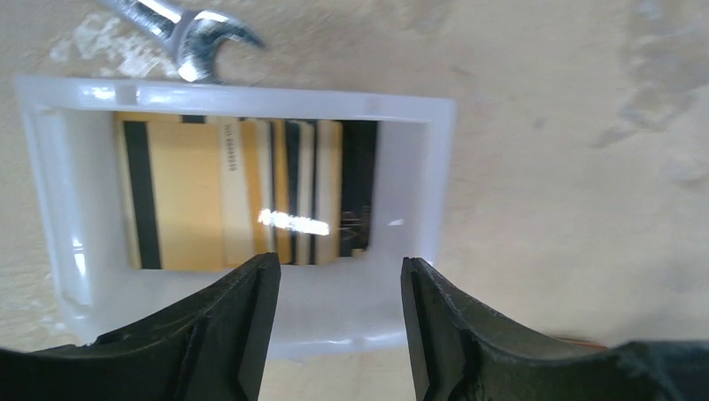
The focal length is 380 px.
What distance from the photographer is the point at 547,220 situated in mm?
285

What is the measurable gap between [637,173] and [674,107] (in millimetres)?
56

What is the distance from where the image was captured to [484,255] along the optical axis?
0.280 m

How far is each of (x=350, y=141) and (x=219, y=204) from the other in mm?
83

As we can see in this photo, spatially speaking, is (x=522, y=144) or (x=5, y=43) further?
(x=522, y=144)

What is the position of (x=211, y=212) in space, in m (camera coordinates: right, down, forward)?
(-0.080, 0.007, 0.214)

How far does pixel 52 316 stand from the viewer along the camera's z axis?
0.223 meters

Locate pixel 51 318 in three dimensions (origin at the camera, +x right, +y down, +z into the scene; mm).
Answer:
(-178, 69, 223)

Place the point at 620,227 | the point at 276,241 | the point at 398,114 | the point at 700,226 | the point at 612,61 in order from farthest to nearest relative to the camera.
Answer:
the point at 700,226
the point at 620,227
the point at 612,61
the point at 276,241
the point at 398,114

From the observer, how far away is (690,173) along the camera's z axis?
30.6cm

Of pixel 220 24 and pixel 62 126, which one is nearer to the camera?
pixel 62 126

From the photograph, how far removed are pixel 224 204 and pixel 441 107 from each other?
12.9cm

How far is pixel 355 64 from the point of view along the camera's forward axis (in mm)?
223

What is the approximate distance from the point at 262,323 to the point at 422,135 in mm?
98

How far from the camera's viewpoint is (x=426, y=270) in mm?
122

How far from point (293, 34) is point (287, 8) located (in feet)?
0.044

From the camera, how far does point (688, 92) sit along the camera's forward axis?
0.929ft

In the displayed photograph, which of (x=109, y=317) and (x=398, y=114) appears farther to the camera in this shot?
(x=109, y=317)

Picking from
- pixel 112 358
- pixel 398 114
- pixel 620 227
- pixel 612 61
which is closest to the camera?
pixel 112 358

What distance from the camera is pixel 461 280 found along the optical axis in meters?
0.282

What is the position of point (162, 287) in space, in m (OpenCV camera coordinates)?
(-0.109, 0.049, 0.216)

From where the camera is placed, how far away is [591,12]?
24.8cm

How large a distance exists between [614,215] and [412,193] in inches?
8.68
